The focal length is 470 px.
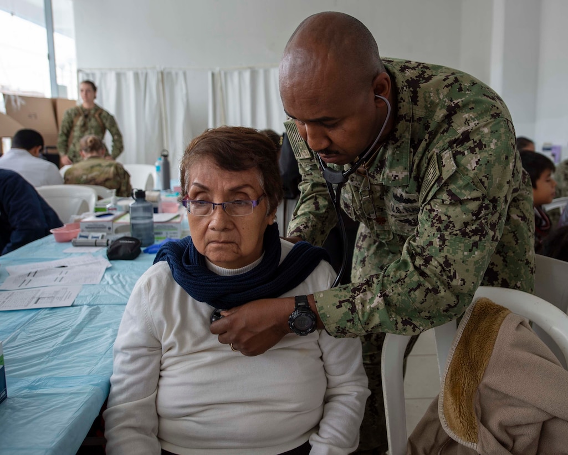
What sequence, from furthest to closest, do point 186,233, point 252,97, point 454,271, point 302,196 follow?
1. point 252,97
2. point 186,233
3. point 302,196
4. point 454,271

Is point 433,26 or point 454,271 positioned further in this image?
point 433,26

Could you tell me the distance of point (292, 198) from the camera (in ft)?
10.0

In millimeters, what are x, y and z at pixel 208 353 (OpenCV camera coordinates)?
(-188, 311, 1160)

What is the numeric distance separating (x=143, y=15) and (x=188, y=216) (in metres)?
6.56

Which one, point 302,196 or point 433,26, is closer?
point 302,196

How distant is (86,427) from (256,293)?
0.47 metres

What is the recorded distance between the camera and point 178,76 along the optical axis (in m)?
6.64

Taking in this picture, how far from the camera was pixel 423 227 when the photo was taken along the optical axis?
1112 mm

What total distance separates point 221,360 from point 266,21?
648 centimetres

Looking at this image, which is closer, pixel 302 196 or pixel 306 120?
pixel 306 120

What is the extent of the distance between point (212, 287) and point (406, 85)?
28.8 inches

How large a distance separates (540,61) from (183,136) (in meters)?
4.48

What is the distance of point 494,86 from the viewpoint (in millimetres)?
5473

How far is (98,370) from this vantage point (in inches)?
44.2

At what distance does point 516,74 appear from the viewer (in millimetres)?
5207

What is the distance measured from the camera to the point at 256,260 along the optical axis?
131cm

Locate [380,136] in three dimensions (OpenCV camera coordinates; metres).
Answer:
(0.26, -0.24, 1.24)

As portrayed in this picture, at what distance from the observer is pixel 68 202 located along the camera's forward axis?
3455 millimetres

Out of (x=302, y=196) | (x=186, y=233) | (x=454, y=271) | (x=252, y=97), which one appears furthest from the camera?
(x=252, y=97)

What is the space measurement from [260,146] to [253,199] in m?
0.14

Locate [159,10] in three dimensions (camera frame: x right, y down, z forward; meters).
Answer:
(-1.79, -3.12, 6.72)

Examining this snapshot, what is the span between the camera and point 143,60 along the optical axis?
6828mm
